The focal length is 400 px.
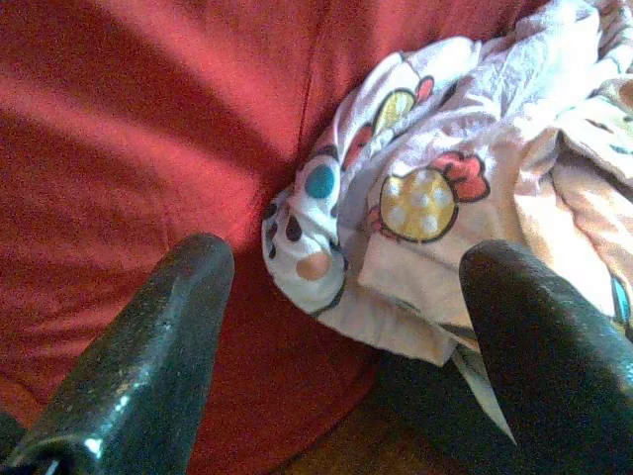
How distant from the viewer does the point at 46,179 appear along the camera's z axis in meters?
0.159

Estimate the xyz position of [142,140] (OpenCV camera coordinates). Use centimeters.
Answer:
(-7.9, -4.3, 17.9)

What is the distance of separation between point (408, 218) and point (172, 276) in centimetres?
22.6

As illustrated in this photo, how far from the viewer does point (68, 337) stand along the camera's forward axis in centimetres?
23.4

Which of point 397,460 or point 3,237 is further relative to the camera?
point 397,460

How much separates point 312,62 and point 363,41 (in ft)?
0.193

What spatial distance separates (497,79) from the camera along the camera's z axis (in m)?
0.342

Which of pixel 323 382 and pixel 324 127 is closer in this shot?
pixel 324 127

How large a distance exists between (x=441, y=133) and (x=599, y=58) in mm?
231

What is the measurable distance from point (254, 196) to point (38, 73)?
168mm

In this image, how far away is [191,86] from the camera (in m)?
0.180

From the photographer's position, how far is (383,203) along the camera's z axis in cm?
29.6

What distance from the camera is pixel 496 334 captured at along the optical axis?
8.5cm

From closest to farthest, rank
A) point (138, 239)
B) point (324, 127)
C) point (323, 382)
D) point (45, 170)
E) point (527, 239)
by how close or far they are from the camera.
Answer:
1. point (45, 170)
2. point (138, 239)
3. point (527, 239)
4. point (324, 127)
5. point (323, 382)

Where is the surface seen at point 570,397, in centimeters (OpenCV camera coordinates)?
(4.0, 2.5, 6.1)

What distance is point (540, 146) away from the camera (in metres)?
0.261

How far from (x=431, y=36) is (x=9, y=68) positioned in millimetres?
387

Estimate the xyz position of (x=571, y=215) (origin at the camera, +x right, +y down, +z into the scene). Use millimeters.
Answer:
(166, -13, 257)

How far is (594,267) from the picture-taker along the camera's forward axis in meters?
0.239

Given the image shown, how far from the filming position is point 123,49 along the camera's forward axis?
0.146 metres

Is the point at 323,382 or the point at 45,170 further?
the point at 323,382

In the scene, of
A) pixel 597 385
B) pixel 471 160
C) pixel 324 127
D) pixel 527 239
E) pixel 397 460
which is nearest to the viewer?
pixel 597 385
